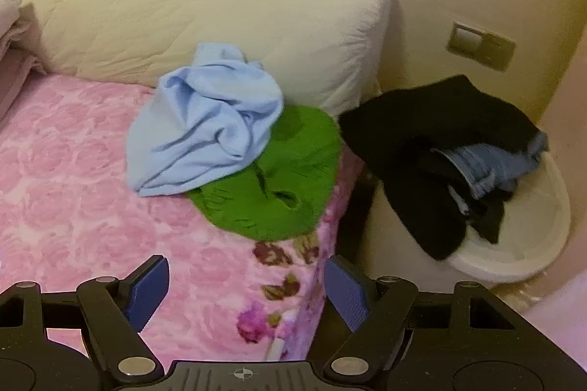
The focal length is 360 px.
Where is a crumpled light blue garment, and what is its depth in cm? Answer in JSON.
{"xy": [203, 121], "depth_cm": 57.0}
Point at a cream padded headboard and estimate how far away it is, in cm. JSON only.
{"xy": [171, 19], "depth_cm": 70.3}
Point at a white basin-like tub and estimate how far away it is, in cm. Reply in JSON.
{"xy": [535, 227], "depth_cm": 53.5}
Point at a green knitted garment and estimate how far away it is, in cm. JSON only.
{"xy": [283, 179], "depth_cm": 59.5}
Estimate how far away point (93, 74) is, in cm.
85.7
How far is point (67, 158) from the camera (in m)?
0.715
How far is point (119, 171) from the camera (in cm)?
68.9
